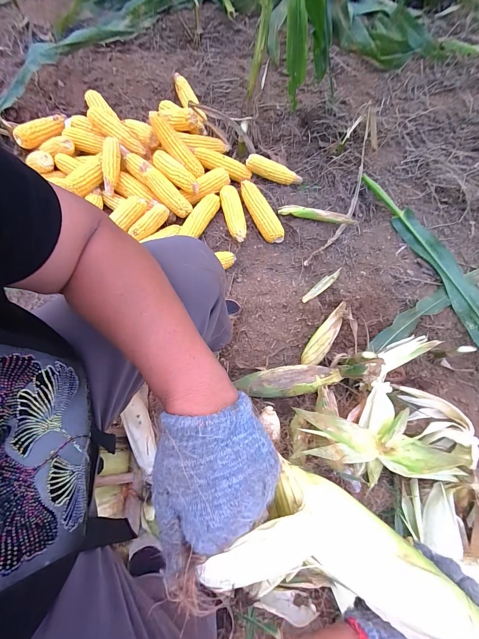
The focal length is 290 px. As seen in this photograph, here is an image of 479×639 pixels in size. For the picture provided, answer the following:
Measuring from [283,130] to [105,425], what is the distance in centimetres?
103.9

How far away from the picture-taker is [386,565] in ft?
0.806

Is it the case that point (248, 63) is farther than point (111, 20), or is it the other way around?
point (111, 20)

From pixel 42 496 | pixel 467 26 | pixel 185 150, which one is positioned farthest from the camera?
pixel 467 26

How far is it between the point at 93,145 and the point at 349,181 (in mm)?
806

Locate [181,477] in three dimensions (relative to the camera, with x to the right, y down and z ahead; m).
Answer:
(-0.040, 0.110, 0.200)

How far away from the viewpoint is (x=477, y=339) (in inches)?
30.37

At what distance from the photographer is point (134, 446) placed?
2.078ft

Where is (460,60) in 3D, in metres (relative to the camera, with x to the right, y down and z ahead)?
(0.830, -0.972, 1.086)

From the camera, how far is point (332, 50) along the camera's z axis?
1.031 meters

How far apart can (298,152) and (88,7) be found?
1118 millimetres

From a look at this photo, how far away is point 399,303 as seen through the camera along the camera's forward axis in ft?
2.605

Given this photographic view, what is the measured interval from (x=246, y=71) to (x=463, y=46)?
858mm

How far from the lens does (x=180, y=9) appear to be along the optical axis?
1178 millimetres

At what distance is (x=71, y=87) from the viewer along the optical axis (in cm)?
101.0

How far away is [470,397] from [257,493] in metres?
0.807

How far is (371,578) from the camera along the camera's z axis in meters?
0.247

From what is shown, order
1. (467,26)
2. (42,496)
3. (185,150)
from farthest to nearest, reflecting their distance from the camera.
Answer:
1. (467,26)
2. (185,150)
3. (42,496)

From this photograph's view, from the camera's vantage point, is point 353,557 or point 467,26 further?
point 467,26

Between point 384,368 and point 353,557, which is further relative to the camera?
point 384,368

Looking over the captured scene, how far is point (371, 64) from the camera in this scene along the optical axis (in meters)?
1.087

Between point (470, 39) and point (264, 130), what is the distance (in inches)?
37.55

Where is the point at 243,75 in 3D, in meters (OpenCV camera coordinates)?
(0.014, -0.881, 1.046)
